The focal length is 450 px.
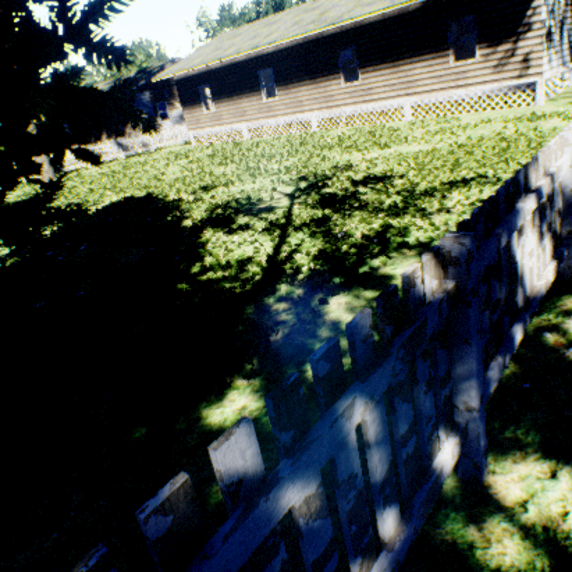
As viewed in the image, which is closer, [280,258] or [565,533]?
[565,533]

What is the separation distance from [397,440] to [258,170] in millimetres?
12982

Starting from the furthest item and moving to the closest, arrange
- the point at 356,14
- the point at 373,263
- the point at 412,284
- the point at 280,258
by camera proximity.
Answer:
1. the point at 356,14
2. the point at 280,258
3. the point at 373,263
4. the point at 412,284

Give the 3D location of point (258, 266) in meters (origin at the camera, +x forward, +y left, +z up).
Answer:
(6.10, 0.39, 0.28)

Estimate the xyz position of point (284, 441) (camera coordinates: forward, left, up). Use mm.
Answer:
(1320, 5, -438)

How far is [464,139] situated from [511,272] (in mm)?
10679

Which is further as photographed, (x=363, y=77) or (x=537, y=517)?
(x=363, y=77)

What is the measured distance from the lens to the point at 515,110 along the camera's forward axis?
15.3 meters

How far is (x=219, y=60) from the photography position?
2196 centimetres

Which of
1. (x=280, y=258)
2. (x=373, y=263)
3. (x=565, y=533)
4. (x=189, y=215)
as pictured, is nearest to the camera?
(x=565, y=533)

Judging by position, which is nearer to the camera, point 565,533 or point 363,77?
point 565,533

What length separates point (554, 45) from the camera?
15.7 metres

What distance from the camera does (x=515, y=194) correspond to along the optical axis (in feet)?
9.58

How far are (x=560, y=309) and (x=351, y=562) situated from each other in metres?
3.14

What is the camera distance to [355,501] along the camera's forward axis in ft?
5.53

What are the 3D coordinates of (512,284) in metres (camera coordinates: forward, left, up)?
(3.01, -1.52, 0.02)

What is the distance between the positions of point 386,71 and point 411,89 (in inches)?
53.9

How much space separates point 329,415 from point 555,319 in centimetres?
317

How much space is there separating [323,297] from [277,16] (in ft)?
85.1

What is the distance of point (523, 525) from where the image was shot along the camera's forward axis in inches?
92.0

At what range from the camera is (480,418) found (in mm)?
2441

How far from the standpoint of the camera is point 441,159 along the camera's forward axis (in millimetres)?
10529

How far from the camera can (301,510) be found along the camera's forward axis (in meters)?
1.43
